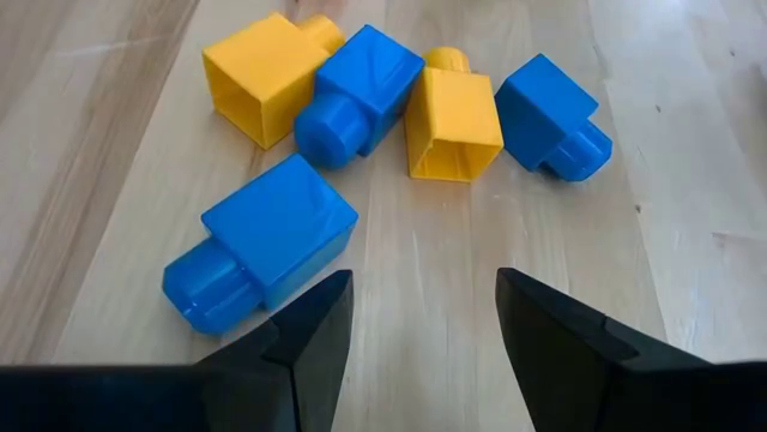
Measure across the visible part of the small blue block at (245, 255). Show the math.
True size ≈ 5.8 cm
Opposite edges: (179, 311), (328, 185)
Size in the image = √((328 - 179)² + (311 - 185)²) = 195 px
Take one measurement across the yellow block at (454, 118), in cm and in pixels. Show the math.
True size ≈ 6.0 cm
Opposite edges: (454, 48), (454, 180)
Size in the image = 180 - 48 = 132 px
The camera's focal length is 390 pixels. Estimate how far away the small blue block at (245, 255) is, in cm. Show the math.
Distance from the camera = focal length · true size / size in the image = 390 · 5.8 / 195 = 11.6 cm
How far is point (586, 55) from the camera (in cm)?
24.7
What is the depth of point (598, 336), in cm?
6.8
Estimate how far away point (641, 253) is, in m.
0.19
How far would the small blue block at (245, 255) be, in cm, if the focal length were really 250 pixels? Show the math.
Distance from the camera = focal length · true size / size in the image = 250 · 5.8 / 195 = 7.4 cm
